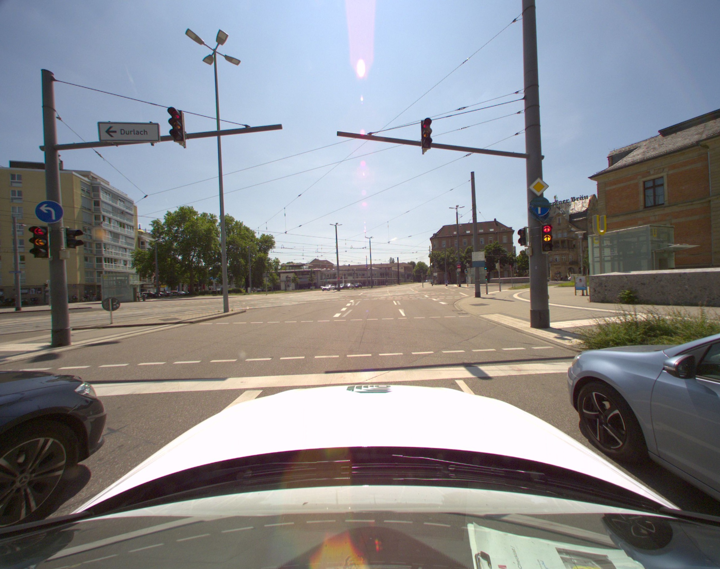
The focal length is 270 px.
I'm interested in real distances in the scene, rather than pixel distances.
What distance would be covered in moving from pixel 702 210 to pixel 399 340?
1171 inches

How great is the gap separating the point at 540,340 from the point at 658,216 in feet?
88.9

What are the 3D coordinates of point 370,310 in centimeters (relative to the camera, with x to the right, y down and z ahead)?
(32, 154, 1527)

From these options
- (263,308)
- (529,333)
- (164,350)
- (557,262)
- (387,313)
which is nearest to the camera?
(164,350)

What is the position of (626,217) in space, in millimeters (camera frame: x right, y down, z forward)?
(24126, -5977, 24837)

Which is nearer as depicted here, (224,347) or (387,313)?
(224,347)

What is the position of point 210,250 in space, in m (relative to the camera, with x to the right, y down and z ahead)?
(-33.13, -6.80, 57.62)

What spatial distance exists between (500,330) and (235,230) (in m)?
70.4

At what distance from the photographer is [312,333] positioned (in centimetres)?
852

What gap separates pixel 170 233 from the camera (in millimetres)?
60512

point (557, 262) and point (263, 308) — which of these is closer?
point (263, 308)

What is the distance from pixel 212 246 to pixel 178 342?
58.9m

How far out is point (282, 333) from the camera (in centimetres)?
860

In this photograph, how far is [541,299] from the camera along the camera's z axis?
16.7m

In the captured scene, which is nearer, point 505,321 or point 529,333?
point 529,333

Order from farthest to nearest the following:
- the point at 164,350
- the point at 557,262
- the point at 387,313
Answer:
the point at 557,262 → the point at 387,313 → the point at 164,350

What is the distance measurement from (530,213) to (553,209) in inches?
25.4

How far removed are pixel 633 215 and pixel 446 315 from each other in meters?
24.9

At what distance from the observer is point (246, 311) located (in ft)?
52.3

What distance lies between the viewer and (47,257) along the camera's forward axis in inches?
1824

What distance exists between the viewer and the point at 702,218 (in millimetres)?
21006

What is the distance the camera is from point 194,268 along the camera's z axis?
5885 centimetres

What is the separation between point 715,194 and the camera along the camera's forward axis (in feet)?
65.3
